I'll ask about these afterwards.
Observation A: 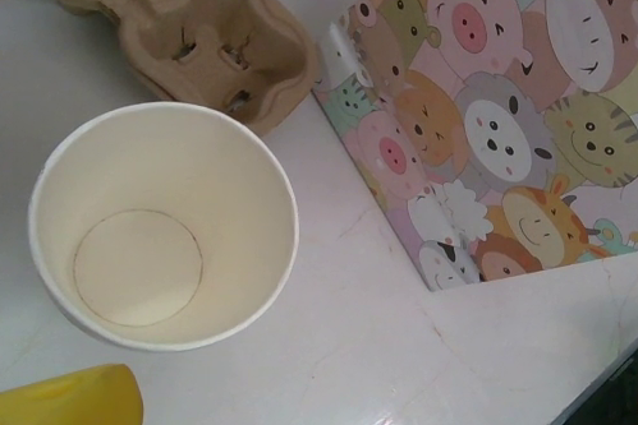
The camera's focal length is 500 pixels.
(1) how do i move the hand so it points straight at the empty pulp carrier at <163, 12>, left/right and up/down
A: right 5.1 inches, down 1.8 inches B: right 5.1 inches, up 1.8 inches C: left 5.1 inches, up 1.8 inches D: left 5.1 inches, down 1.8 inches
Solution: C
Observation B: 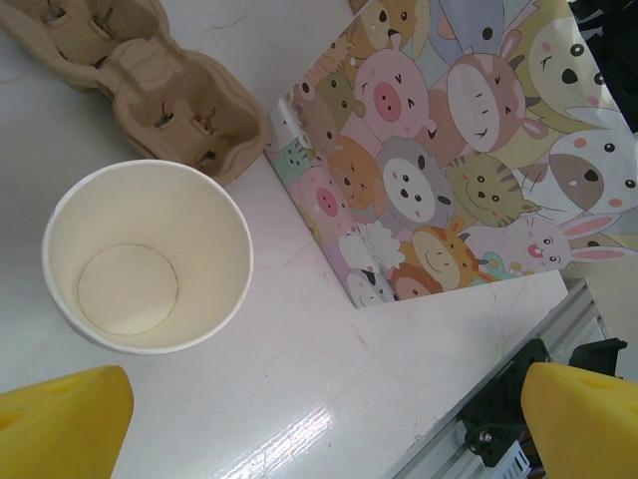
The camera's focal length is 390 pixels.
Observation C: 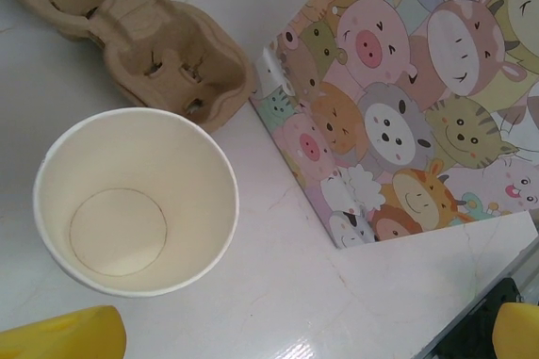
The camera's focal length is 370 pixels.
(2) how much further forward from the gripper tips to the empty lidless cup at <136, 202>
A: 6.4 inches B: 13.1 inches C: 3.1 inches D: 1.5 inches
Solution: A
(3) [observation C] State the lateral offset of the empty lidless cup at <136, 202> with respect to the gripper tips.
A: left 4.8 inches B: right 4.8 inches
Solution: A
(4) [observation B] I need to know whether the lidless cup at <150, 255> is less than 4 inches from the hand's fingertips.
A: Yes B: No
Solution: B
